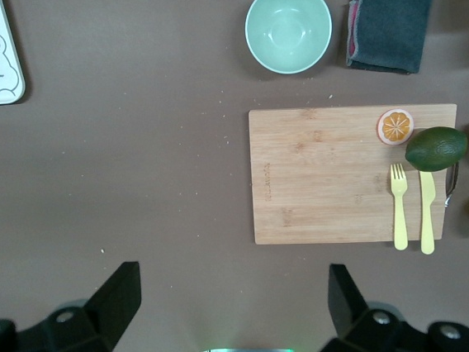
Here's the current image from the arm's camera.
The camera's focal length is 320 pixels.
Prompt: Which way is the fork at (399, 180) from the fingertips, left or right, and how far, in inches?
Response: right: 9.6 inches

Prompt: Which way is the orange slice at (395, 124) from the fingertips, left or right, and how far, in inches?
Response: right: 9.0 inches

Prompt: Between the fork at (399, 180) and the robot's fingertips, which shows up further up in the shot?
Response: the fork at (399, 180)

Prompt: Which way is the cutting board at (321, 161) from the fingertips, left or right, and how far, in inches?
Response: right: 4.6 inches

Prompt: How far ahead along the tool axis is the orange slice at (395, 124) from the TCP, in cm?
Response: approx. 34.7 centimetres

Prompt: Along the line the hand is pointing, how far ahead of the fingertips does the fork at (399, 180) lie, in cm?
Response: approx. 35.4 centimetres

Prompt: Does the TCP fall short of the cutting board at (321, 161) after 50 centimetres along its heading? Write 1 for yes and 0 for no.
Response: 0

